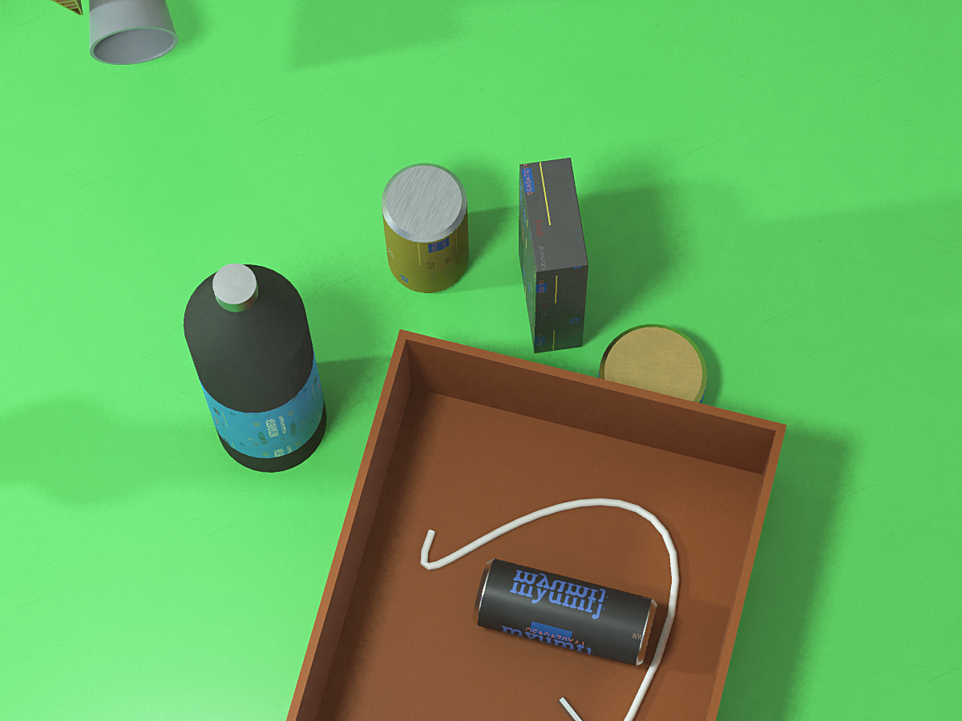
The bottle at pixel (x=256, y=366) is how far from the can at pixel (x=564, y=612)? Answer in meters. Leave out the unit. 0.32
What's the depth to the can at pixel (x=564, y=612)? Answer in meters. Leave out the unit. 2.07
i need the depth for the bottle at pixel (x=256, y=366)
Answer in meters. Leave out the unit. 1.94
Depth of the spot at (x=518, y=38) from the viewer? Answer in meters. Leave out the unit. 2.29
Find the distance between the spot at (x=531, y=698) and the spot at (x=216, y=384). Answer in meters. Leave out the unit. 0.36
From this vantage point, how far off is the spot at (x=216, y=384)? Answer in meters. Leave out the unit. 1.98
